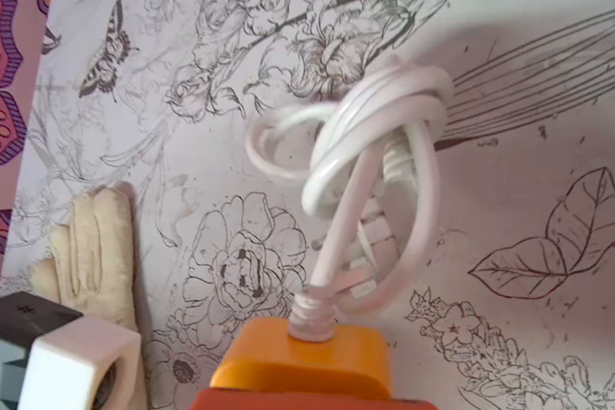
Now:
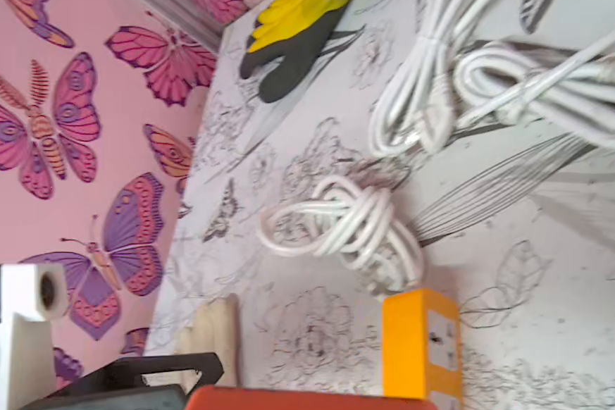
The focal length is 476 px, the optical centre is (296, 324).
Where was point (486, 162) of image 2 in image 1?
[549, 20]
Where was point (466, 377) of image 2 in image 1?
[482, 367]
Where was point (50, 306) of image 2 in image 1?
moved
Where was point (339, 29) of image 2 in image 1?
out of view
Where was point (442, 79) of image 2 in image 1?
out of view
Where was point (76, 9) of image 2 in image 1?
out of view
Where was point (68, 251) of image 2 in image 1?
out of view
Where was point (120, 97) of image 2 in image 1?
out of view
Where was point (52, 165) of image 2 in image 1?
out of view
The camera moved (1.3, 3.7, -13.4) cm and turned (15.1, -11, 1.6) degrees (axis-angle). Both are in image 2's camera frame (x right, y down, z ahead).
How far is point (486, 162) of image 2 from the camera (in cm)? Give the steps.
In image 1: (549, 20)
Lens distortion: small, but non-square pixels can throw off triangulation
Estimated depth ≈ 35.0 cm
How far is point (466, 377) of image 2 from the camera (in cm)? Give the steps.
In image 1: (482, 367)
Lens distortion: small
With the camera's turn undone = (482, 367) rotated by (-15.1, 11, -1.6) degrees = (618, 505)
Parallax in x = 618 - 466 = 152 px
Pixels from centre = 618 - 296 = 322 px
Depth = (focal length * move right - pixels from centre * move ahead) / parallax = (476 * 1.3 - 322 * (-13.4)) / 152 = (618.8 - (-4314.8)) / 152 = 4933.6 / 152 = 32.5 cm
